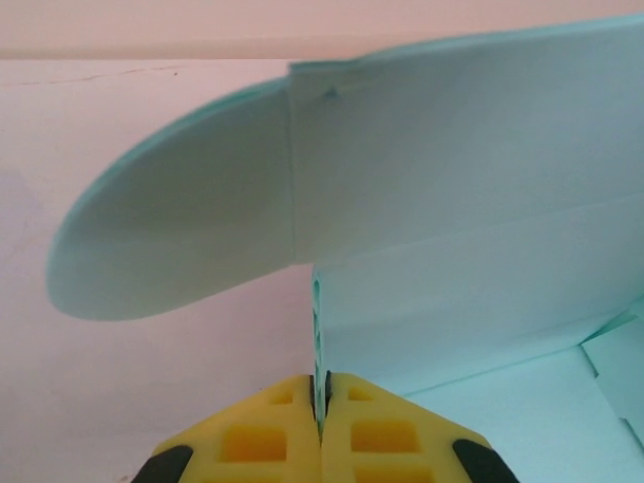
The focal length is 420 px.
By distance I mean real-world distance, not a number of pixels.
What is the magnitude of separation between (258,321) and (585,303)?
0.148 metres

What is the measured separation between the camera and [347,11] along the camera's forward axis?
32.4 cm

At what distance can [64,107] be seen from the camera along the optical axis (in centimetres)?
28.9

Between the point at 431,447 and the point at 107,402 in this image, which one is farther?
the point at 107,402

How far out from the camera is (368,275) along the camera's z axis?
11.2 cm

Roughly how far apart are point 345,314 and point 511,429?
0.120 metres

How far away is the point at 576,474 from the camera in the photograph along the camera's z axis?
0.180 metres

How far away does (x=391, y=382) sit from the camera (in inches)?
6.96

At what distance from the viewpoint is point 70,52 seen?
32.3 centimetres

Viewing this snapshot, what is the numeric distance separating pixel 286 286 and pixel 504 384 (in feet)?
0.387

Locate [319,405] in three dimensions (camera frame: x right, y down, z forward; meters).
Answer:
(0.000, 0.030, 0.076)

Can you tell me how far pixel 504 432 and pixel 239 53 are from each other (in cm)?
32.4

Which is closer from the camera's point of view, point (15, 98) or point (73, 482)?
point (73, 482)

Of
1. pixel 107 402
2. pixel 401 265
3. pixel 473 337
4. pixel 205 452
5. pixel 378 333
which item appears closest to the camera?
pixel 205 452

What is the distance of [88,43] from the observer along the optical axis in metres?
0.321

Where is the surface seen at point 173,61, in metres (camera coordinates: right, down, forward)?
(-0.117, -0.142, 0.325)

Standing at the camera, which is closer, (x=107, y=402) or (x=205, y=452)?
(x=205, y=452)

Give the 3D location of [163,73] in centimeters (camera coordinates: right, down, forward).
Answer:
(-12.3, -12.9, 31.7)

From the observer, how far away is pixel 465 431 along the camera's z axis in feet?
0.216

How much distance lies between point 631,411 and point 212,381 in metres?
0.193

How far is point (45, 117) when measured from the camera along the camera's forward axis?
28.2 centimetres

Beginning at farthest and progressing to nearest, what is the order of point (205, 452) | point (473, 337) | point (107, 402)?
point (107, 402) > point (473, 337) > point (205, 452)

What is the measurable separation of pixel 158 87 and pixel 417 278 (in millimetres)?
271
